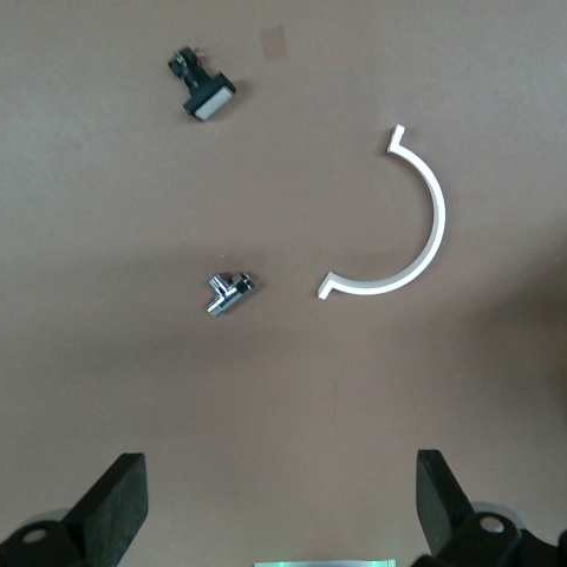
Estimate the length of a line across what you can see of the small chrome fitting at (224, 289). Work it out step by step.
Actual size ~ 3.9 cm
Edges: (213, 275), (235, 303)
Size in pixels = sqrt((235 - 213)**2 + (303 - 275)**2) = 36 px
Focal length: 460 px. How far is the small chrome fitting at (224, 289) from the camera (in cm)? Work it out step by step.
Depth = focal length * actual size / size in pixels = 460 * 3.9 / 36 = 49.8 cm
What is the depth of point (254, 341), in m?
0.535
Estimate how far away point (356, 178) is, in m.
0.482
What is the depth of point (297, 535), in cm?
60.6
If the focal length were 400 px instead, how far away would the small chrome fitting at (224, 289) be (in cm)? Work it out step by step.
Depth = focal length * actual size / size in pixels = 400 * 3.9 / 36 = 43.3 cm
